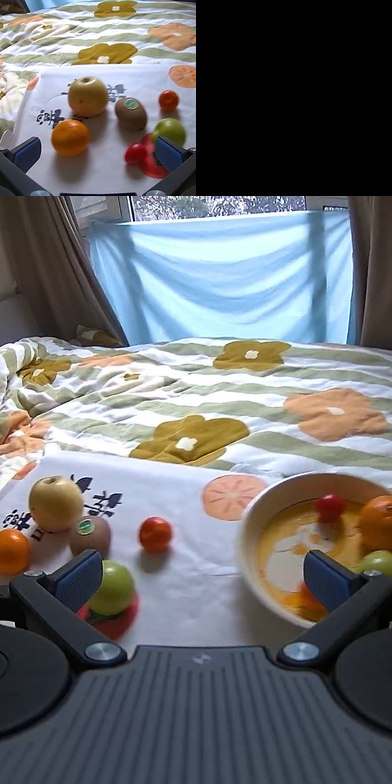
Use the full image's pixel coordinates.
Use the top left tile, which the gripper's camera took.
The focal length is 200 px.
How wide does the hand have to open to take the kiwi near (x=131, y=114)? 4.6 centimetres, roughly.
Looking at the yellow apple near (x=87, y=95), how wide is it? Close to 7.0 centimetres.
Distance between the small tangerine near (x=168, y=100) and the flowered quilt near (x=127, y=38) please It's about 62.5 centimetres.
Which one is farther, camera-wise: the kiwi near (x=131, y=114) or the green apple near (x=170, y=131)? That's the kiwi.
